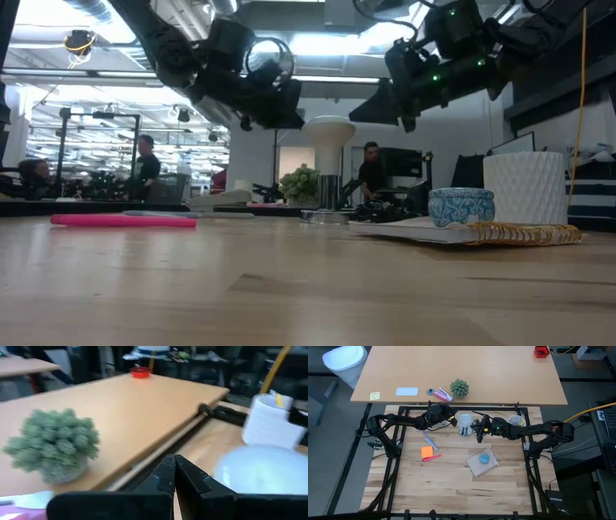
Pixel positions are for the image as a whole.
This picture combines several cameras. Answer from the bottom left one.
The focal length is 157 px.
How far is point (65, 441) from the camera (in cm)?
25.6
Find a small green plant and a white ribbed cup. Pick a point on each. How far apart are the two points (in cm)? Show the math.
Small green plant: at (55, 445), depth ≈ 25.3 cm
White ribbed cup: at (272, 422), depth ≈ 34.7 cm
Offset across the image ≈ 42.8 cm
Depth offset = 34.7 - 25.3 = 9.4 cm
Distance = sqrt(offset across the image^2 + depth offset^2) = sqrt(42.8^2 + 9.4^2) = 43.8 cm
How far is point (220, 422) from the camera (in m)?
0.533
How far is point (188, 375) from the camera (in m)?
2.160
